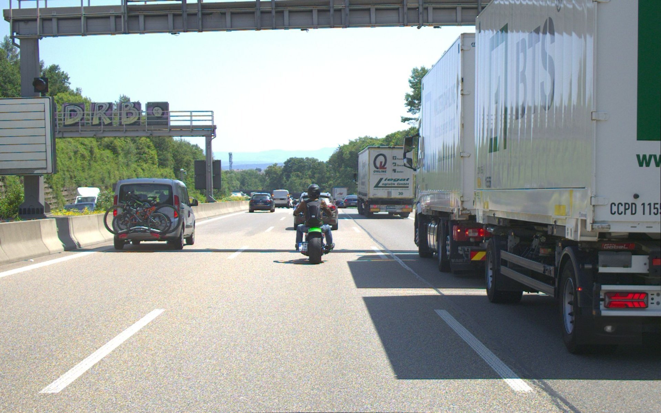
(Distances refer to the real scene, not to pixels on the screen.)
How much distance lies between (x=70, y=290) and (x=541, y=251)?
24.1ft

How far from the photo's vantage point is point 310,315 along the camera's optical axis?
14.6 metres

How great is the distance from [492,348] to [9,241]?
590 inches

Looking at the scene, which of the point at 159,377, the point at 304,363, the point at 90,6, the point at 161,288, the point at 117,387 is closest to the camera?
the point at 117,387

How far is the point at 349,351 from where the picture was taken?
11.2 metres

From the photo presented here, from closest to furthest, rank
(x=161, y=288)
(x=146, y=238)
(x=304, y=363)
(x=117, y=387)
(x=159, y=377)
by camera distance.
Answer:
(x=117, y=387) → (x=159, y=377) → (x=304, y=363) → (x=161, y=288) → (x=146, y=238)

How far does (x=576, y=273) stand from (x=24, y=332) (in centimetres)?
599

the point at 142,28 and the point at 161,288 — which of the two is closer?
the point at 161,288

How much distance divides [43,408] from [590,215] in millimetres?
4762

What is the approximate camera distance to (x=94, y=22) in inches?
1198

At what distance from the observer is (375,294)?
17515 millimetres

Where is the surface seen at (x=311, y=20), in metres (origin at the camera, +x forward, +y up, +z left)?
(30.66, 4.70, 0.44)

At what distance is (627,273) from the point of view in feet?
30.3

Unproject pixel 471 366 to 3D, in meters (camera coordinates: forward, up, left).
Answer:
(10.33, -1.43, -1.26)

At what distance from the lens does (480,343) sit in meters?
11.7

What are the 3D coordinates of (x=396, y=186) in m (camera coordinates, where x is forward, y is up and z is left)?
(64.33, 0.89, -3.74)

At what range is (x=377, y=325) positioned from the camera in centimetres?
1347

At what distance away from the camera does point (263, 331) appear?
42.4ft

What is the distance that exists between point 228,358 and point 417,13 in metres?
21.0

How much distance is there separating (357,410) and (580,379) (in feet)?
7.52

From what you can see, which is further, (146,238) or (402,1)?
(402,1)

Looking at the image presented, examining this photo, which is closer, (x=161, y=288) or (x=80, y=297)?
(x=80, y=297)

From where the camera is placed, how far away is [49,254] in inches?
1047
